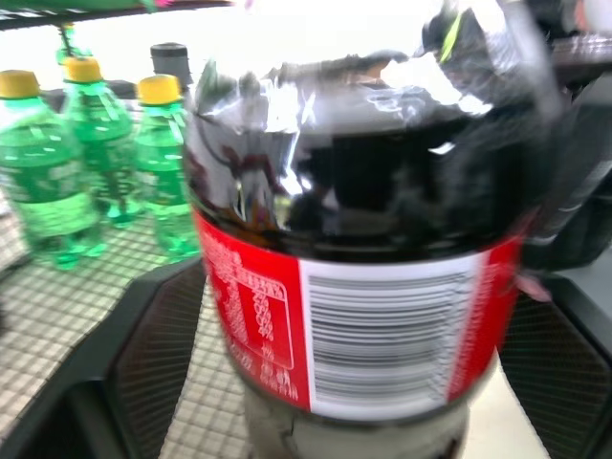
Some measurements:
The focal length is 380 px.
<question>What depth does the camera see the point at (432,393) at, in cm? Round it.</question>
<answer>Looking through the camera, the point at (432,393) is about 6cm away.</answer>
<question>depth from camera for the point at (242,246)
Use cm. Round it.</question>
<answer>The distance from the camera to the point at (242,246) is 5cm.</answer>
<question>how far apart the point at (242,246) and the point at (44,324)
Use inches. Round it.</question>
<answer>The Euclidean distance from the point at (242,246) to the point at (44,324) measures 12in.</answer>
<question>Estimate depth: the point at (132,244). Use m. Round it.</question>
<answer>The distance from the camera to the point at (132,244) is 0.37m.</answer>
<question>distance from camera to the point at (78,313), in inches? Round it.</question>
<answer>The point at (78,313) is at a depth of 12in.</answer>
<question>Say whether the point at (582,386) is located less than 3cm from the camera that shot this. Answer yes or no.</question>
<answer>no</answer>
